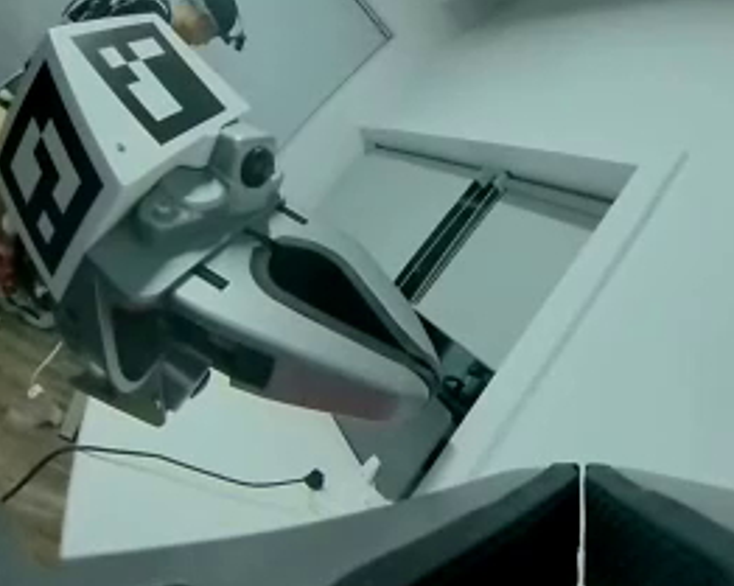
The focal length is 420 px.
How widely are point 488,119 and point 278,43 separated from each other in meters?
1.68

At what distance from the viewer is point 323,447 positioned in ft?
3.77

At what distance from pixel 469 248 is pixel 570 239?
1.498ft

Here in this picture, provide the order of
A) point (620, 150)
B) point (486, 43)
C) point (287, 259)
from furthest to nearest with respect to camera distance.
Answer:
point (486, 43), point (620, 150), point (287, 259)

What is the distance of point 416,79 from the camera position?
2.76m

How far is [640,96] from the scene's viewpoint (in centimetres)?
111.8

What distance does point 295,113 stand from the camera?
2845mm

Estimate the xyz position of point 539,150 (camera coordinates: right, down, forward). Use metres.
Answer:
(0.557, -0.495, 1.334)

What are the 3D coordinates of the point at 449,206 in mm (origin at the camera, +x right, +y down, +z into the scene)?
(343, -379, 1861)

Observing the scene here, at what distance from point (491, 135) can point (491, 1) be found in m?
2.00

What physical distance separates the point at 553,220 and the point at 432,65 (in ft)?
6.05

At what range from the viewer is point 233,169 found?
0.20m

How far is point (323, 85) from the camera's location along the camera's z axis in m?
2.82

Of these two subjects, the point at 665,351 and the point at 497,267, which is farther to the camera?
the point at 497,267

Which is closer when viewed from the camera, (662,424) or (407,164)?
(662,424)

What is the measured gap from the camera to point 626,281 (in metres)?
0.85

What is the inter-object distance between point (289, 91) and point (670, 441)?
2.88 metres

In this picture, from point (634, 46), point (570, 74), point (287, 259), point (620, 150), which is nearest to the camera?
point (287, 259)

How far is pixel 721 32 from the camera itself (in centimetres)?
96.7

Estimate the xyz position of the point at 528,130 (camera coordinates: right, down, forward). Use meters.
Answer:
(0.566, -0.619, 1.468)

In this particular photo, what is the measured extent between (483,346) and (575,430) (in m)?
0.60

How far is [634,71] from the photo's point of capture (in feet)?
3.94

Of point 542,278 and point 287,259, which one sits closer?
point 287,259
